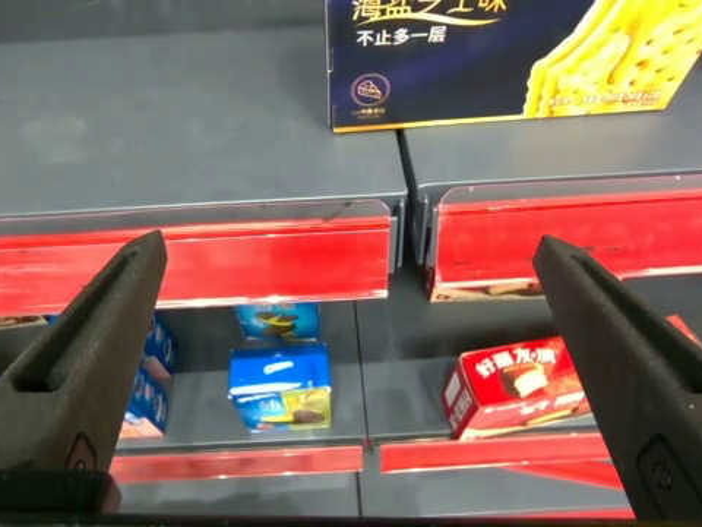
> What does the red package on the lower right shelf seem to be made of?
It seems to be made of thin printed cardboard.
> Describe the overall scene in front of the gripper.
The gripper is facing grey store-style shelves with red strips along their front edges. Packaged snack boxes sit on the shelves, including a dark blue box with crackers pictured on it at the top, and blue and red boxes lower down. Much of the shelf space is empty.
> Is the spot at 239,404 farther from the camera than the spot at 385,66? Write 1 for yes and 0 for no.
1
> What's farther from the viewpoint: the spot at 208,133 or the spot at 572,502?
the spot at 572,502
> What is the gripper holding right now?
Nothing, it is empty.
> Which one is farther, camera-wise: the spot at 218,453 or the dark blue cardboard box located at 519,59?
the spot at 218,453
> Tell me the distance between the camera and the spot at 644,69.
8.4 in
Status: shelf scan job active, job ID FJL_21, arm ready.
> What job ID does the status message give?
FJL_21
